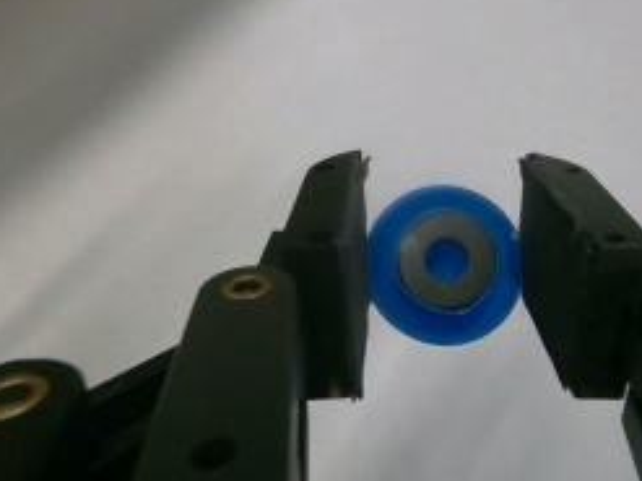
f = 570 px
Say the depth of the surface at 573,227. Use a full sentence.
Answer:
The distance between the camera and the surface at 573,227 comes out to 3.2 in.
Say the depth of the surface at 230,334. Use a full sentence.
Answer:
The distance between the camera and the surface at 230,334 comes out to 2.8 in.
Say the depth of the surface at 193,66. Use a full sentence.
Answer:
The distance between the camera and the surface at 193,66 comes out to 8.9 in.
